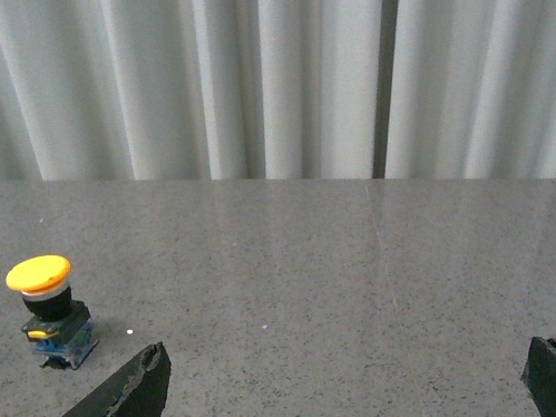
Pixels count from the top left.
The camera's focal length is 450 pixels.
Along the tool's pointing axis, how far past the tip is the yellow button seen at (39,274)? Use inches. Estimated 6.7 inches.
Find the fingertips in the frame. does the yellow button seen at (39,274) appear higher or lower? The yellow button seen at (39,274) is higher in the frame.
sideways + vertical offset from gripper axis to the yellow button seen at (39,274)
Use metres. The gripper should go 0.180 metres to the left and 0.088 metres down.
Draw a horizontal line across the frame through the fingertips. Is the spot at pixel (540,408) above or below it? In the frame, the spot at pixel (540,408) is below the fingertips.
